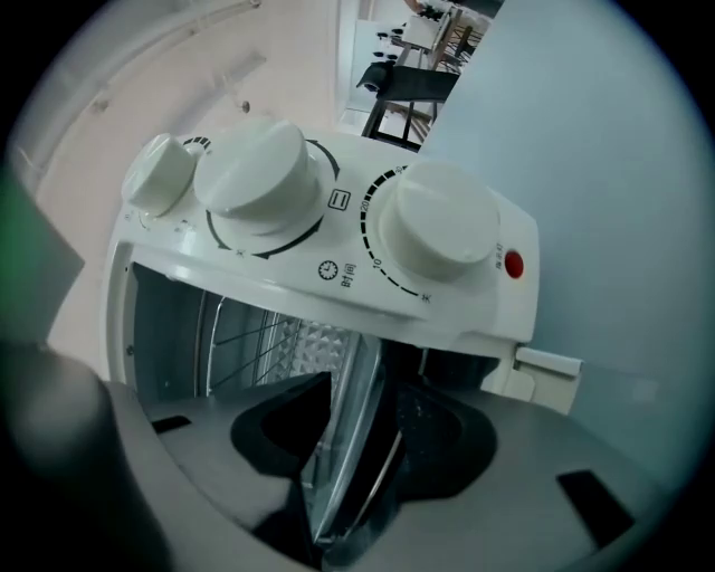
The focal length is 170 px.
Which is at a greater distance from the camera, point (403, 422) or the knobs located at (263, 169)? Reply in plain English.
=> Point (403, 422) is further.
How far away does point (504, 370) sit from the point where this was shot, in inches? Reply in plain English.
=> Around 2.5 in.
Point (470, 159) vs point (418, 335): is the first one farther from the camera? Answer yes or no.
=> Yes
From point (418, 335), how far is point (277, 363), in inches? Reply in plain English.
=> About 12.0 in.
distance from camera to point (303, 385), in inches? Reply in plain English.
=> I'd say 2.8 in.
